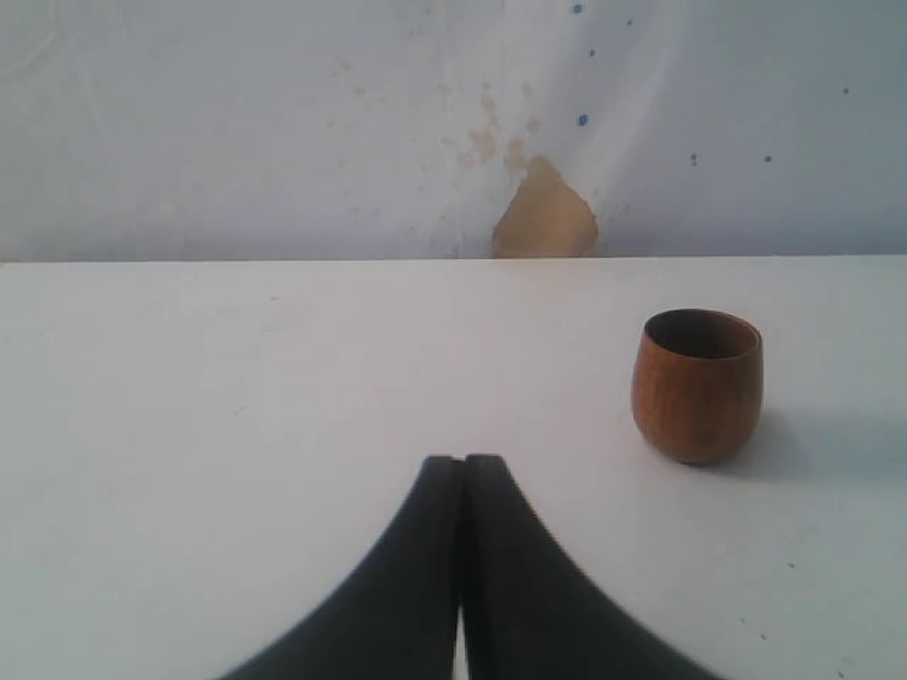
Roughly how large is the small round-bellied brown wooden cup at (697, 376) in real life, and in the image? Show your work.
Actual size: about 9.2 cm
Endpoints: (697, 309), (697, 463)
Apparent size = 463 - 309 = 154 px
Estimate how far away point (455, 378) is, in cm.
51.0
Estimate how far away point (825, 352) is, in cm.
51.3
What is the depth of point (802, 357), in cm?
50.7
